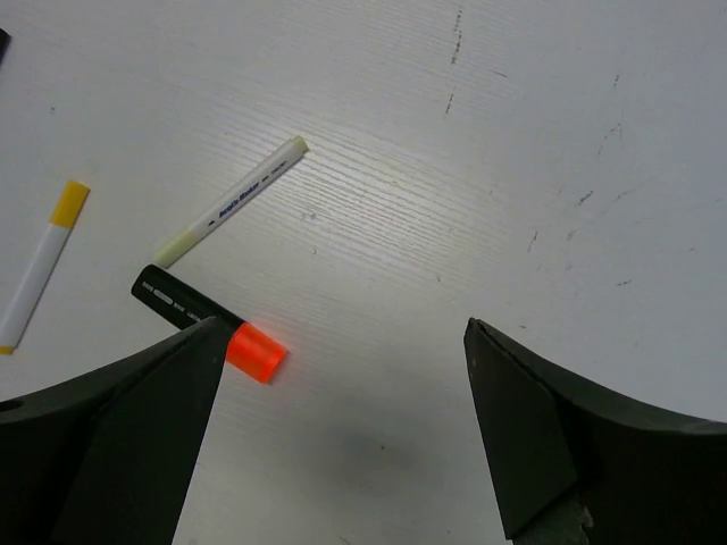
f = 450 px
Estimate the distance from the camera to point <234, 309>. (Unit: inches)
=> 11.4
Tell me how far into the scene point <616, 193> sits, measured from the camera. (Unit: inches)
=> 11.3
With point <494, 462> as zero, what's the depth of point <105, 148>? (Unit: inches)
=> 6.8
Find the depth of point <611, 371>. (Unit: inches)
=> 11.2
Can you tell if point <244, 375> is more than 6 inches away from the camera? True or false?
=> true
Guess how far point <501, 468> is from the lens. (Unit: inches)
=> 4.5
Please estimate how far point <105, 148> lies from point <501, 468>. (Unit: inches)
=> 12.0
